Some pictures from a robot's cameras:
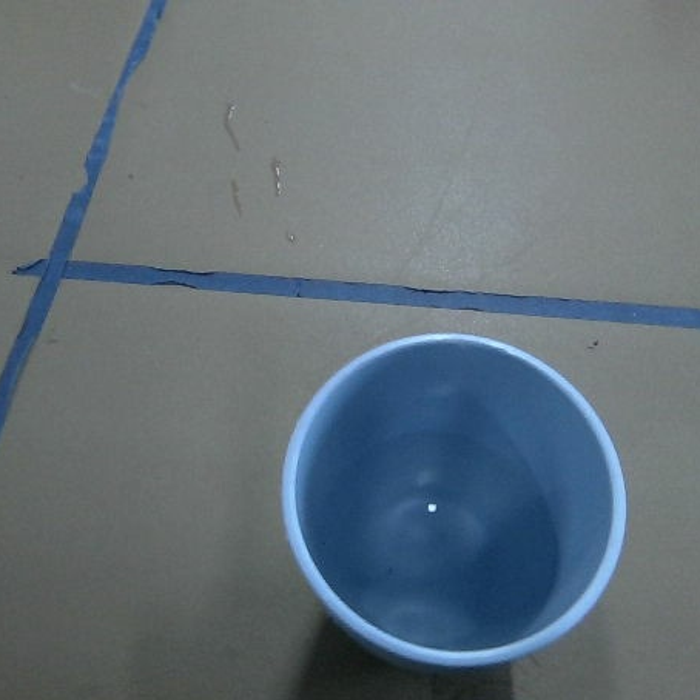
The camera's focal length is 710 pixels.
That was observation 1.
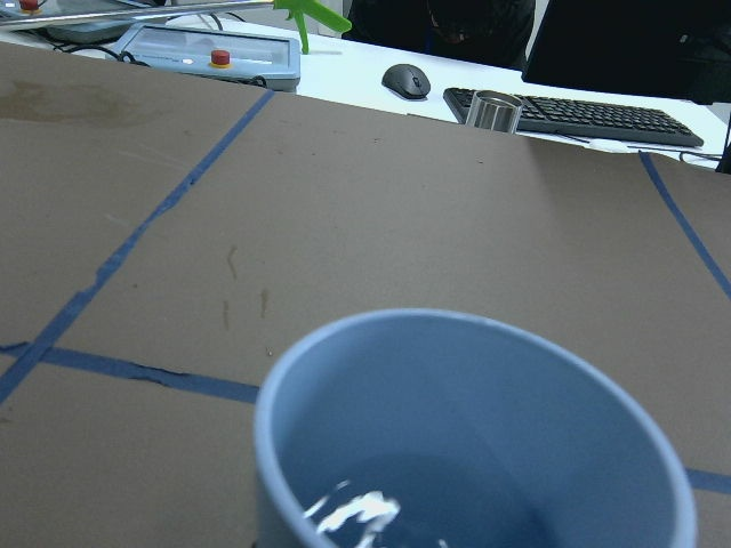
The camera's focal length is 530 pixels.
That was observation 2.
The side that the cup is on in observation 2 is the right.
